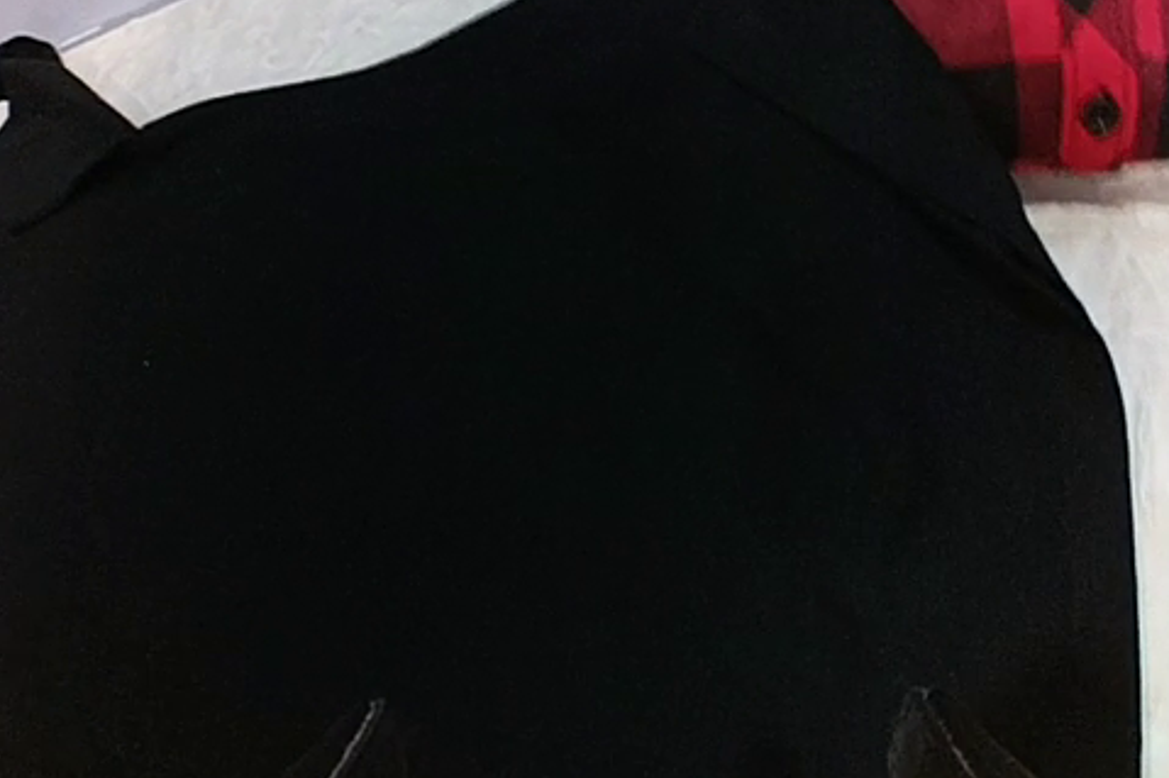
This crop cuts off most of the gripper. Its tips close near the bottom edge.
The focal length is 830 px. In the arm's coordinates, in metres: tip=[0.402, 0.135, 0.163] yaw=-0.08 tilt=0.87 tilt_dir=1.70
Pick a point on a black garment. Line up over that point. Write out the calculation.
Black garment: pixel (599, 384)
Spot straight below the gripper: (772, 691)
Gap right in the picture ≈ -0.050 m
Gap up in the picture ≈ 0.101 m
Picture right, in the arm's axes = (cos(yaw), sin(yaw)) = (cos(-0.08), sin(-0.08)) = (0.997, -0.080)
Picture up, in the arm's axes = (-sin(yaw), cos(yaw)) = (0.080, 0.997)
Move = gap right × picture right + gap up × picture up = -0.050 × (0.997, -0.080) + 0.101 × (0.080, 0.997) = (-0.042, 0.105) m
New position = tip + move = (0.402, 0.135) + (-0.042, 0.105) = (0.360, 0.240) m
Length of the move = √((-0.042)² + 0.105²) = 0.113 m
Lined up already (within 0.02 m)? 0.113 ≥ 0.02, so no
